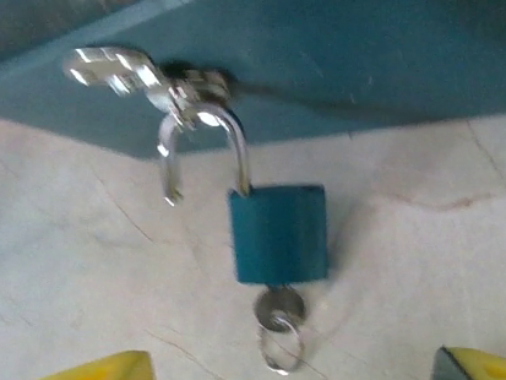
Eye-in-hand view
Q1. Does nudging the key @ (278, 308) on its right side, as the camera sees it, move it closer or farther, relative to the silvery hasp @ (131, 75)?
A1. Closer.

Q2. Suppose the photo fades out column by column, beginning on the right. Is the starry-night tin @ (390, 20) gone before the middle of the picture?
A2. Yes.

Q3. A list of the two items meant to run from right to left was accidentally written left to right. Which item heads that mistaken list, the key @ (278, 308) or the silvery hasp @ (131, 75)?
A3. The silvery hasp.

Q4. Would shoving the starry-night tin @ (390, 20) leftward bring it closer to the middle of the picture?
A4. Yes.

